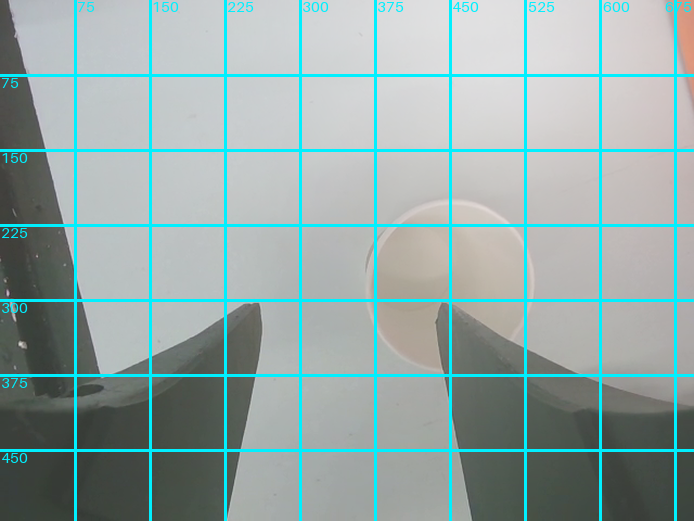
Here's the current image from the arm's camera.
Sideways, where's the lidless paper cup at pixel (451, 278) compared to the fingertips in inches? right by 2.9 inches
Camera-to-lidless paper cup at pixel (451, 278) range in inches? 12.0 inches
